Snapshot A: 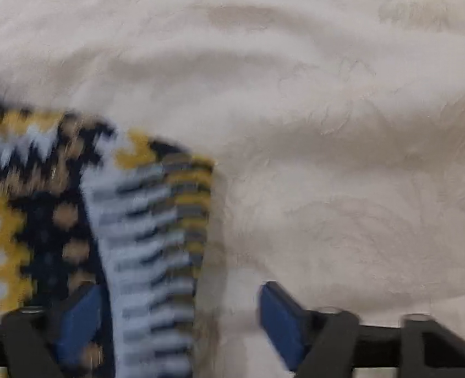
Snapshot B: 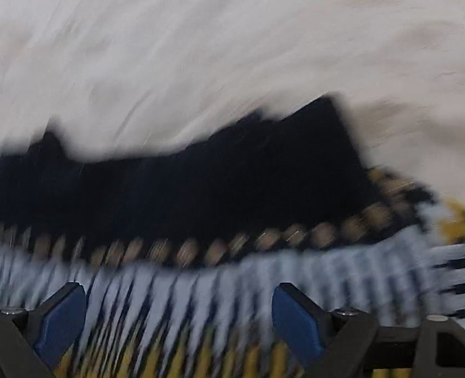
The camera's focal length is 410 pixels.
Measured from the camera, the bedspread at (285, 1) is 0.342m away.
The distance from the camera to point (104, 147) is 0.289m.
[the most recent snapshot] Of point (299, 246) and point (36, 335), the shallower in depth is point (36, 335).
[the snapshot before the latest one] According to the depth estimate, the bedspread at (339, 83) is 0.185m from the camera.
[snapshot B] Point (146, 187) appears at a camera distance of 0.257m.
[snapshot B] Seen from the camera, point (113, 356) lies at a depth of 0.187m.
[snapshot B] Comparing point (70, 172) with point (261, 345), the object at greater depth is point (70, 172).
